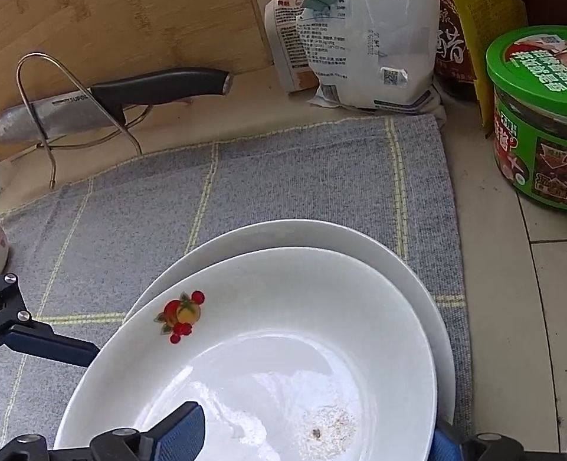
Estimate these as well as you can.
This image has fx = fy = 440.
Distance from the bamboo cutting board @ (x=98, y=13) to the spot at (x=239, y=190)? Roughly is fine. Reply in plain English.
Roughly 8 in in a straight line.
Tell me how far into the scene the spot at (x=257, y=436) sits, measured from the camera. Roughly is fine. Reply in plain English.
Around 6 in.
